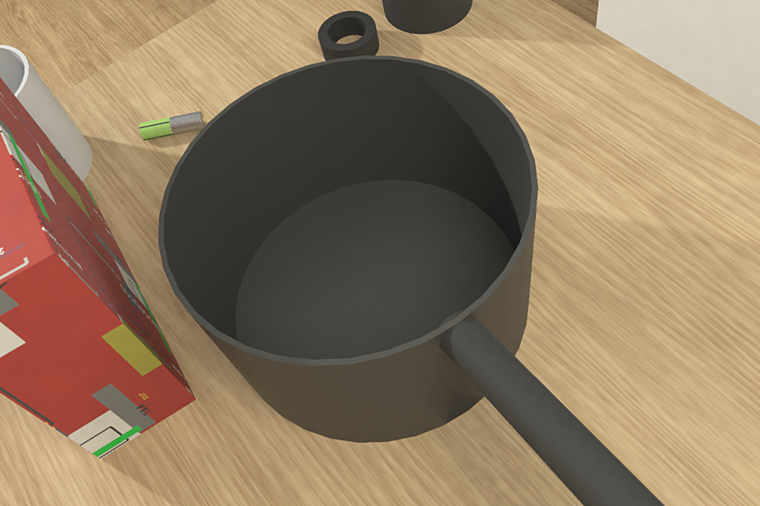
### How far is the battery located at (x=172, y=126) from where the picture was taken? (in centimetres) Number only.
57.9

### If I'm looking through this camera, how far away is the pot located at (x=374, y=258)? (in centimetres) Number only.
49.1

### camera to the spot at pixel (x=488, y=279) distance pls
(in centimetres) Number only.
46.9

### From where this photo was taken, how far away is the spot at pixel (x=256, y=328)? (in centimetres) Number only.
47.6

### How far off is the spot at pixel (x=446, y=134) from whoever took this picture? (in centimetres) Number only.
46.5

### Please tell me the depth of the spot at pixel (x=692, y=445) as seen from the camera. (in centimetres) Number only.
39.8

